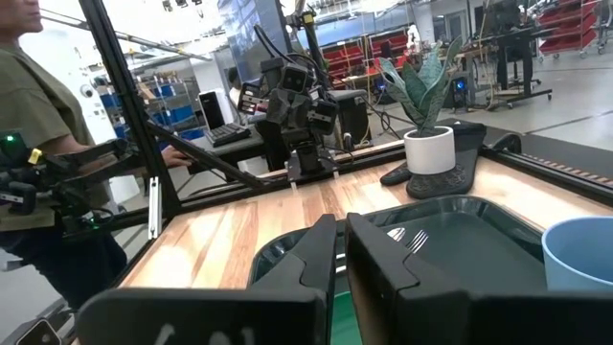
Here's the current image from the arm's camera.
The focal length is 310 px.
[INFO] the surface at x=249, y=241 depth (from camera): 60.3cm.
[INFO] the surface at x=211, y=160 distance to camera: 83.4cm.
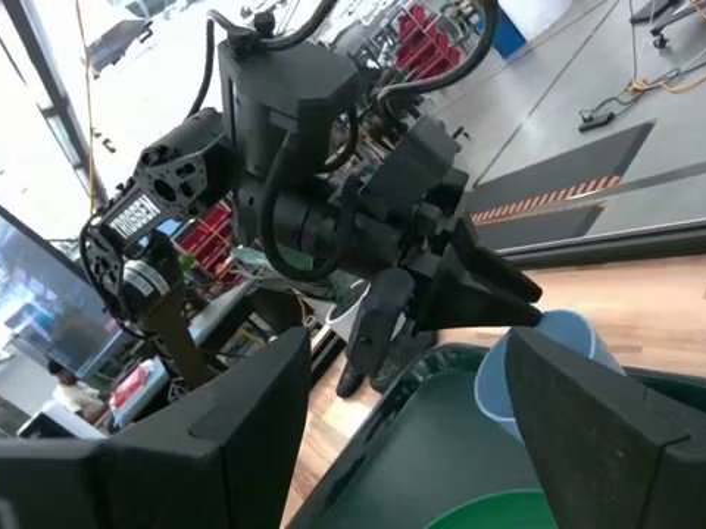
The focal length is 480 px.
[INFO] the surface at x=337, y=94 depth (from camera): 26.4cm.
[INFO] the surface at x=569, y=456 distance to camera: 7.8cm.
